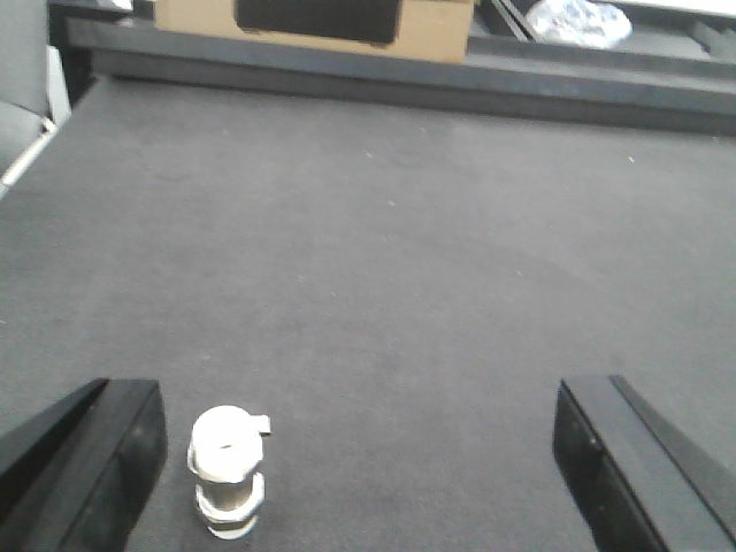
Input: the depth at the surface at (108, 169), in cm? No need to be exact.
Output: 68 cm
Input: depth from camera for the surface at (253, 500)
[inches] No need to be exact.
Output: 14 in
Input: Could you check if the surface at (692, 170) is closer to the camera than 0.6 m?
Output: No
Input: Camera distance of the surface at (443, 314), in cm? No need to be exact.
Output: 55 cm
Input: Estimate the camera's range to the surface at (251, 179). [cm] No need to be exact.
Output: 69 cm
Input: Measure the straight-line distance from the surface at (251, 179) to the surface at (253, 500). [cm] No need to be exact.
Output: 42 cm
